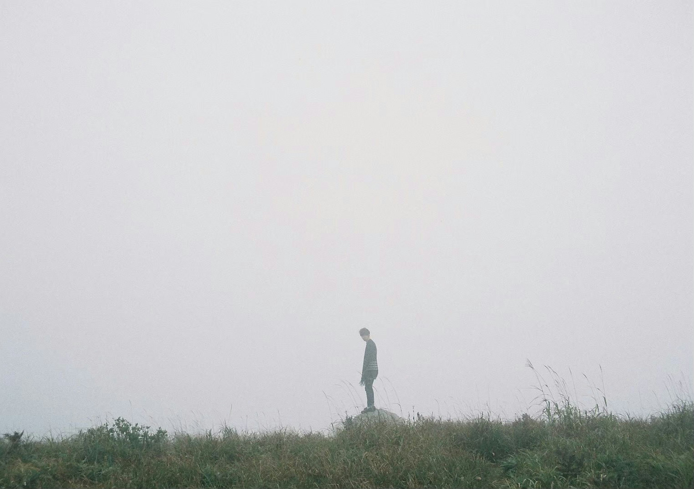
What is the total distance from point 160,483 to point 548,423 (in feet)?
18.8

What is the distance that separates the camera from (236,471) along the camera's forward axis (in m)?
5.86

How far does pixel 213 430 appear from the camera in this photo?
839 cm

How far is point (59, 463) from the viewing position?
6.04 metres

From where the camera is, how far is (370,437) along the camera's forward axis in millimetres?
6828

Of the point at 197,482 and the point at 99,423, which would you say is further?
the point at 99,423

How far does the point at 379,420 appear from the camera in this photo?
775 centimetres

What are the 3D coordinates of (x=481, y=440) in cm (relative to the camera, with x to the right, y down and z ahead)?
(197, 288, 663)

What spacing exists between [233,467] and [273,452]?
2.58 ft

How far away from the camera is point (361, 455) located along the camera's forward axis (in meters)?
6.09

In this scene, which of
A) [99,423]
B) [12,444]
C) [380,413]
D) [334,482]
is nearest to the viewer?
[334,482]

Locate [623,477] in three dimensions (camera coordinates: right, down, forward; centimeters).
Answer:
(308, 260, 503)

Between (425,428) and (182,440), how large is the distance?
157 inches

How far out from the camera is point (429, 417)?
28.6 ft

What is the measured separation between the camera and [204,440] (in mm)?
7180

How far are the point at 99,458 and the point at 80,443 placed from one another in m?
0.89

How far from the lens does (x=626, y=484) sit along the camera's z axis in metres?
5.02

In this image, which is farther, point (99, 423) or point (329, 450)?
point (99, 423)

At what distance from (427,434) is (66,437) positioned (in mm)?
6076

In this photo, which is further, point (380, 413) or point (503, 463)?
point (380, 413)

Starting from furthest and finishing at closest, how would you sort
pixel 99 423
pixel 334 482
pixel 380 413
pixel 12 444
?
pixel 380 413
pixel 99 423
pixel 12 444
pixel 334 482

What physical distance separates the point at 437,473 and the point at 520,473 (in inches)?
41.1

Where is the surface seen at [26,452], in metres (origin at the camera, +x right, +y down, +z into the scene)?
(-4.69, 3.05, 6.61)
